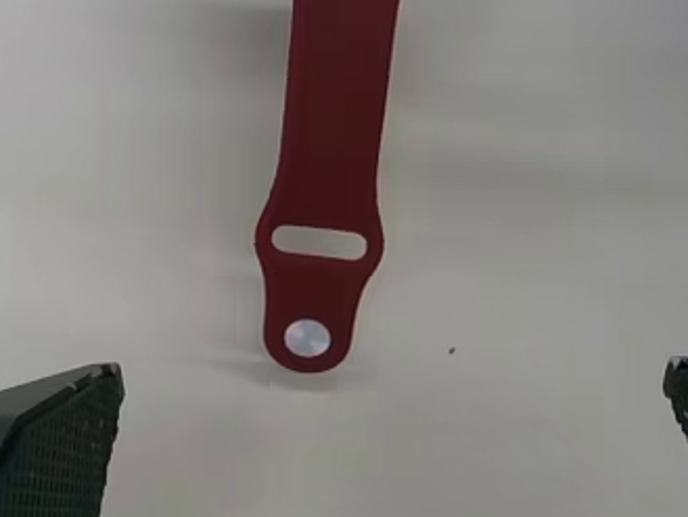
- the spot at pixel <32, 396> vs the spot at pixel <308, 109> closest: The spot at pixel <32, 396>
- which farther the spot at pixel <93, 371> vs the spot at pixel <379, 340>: The spot at pixel <379, 340>
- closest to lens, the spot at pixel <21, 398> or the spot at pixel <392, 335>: The spot at pixel <21, 398>
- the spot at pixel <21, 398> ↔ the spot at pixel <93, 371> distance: 15 mm
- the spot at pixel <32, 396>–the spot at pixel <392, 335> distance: 124 mm
